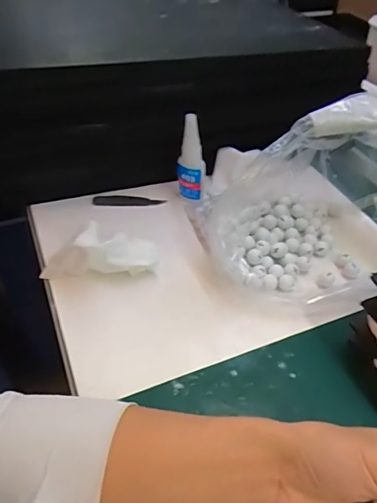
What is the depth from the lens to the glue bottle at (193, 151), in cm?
51.4
